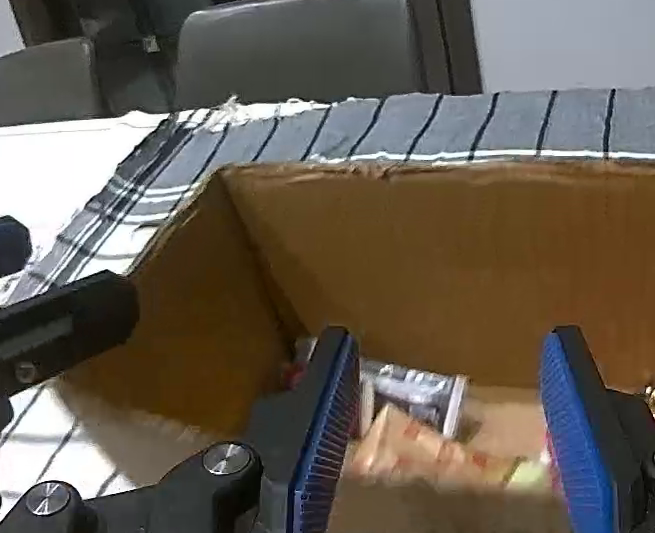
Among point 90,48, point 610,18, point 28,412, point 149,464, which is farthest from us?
point 610,18

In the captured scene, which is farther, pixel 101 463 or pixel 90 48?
pixel 90 48

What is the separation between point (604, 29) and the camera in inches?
47.48

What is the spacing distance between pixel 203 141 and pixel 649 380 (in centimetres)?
56.1

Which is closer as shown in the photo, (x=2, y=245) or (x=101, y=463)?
(x=2, y=245)

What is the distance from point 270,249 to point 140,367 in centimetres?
10.1

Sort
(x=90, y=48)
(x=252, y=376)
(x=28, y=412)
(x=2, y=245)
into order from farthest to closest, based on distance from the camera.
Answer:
(x=90, y=48), (x=28, y=412), (x=252, y=376), (x=2, y=245)

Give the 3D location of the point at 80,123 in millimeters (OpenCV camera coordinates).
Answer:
(-391, -205, 887)

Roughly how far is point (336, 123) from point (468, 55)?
2.871 ft

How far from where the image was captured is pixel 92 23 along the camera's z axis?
1.904 m

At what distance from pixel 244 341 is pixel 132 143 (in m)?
0.522

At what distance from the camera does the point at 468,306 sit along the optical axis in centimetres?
29.8

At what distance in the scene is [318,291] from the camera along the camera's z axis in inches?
13.05

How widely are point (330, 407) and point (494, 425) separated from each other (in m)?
0.239

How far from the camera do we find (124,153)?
74.8 cm

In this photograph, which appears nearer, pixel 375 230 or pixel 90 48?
pixel 375 230

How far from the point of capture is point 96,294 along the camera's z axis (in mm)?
140

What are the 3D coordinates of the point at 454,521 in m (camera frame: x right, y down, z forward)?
(0.031, 0.070, 0.156)

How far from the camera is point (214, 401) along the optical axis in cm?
30.2

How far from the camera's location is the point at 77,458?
1.255ft

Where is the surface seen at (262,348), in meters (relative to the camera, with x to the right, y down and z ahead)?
(-0.037, 0.046, 0.344)

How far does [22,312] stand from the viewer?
126mm

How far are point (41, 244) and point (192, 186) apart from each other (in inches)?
7.23
